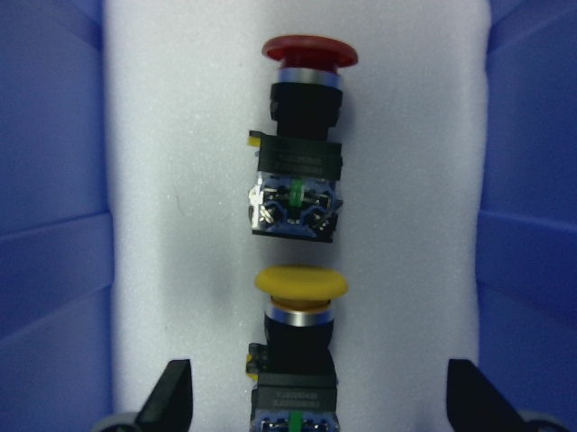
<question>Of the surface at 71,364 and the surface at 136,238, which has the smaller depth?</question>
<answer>The surface at 71,364</answer>
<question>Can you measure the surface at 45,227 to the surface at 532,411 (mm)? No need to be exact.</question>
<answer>192mm</answer>
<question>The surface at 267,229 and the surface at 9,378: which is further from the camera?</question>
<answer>The surface at 267,229</answer>
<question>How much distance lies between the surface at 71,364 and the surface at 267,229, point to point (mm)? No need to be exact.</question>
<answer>94mm</answer>
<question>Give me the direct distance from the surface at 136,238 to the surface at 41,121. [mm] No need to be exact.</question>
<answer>69mm</answer>
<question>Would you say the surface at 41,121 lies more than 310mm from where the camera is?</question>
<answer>No</answer>
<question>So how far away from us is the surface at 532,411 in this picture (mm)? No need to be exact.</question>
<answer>158mm</answer>
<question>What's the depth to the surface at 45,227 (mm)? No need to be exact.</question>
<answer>146mm</answer>
